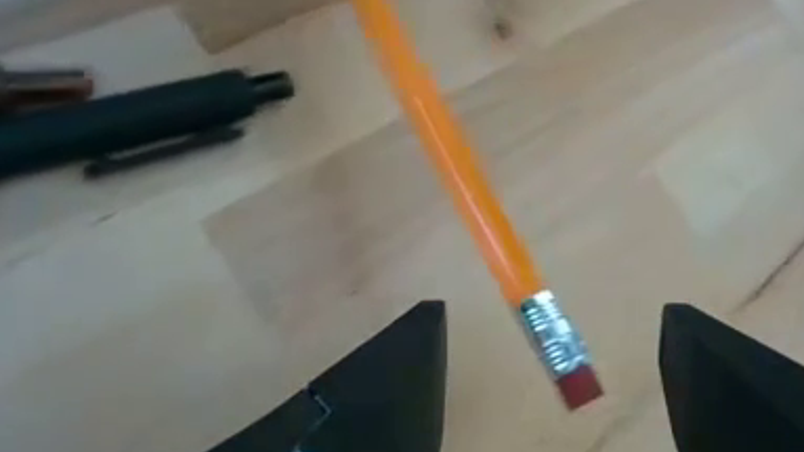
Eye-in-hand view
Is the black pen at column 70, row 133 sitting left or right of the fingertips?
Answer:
left
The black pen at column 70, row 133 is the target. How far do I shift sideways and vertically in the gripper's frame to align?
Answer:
left: 86 mm and up: 27 mm
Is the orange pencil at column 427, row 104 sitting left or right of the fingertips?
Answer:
left
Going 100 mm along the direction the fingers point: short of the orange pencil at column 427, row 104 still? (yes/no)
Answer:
no
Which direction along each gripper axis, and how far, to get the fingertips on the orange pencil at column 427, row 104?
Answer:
left: 26 mm, up: 24 mm and forward: 68 mm
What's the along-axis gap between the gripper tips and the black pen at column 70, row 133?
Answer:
about 23 mm
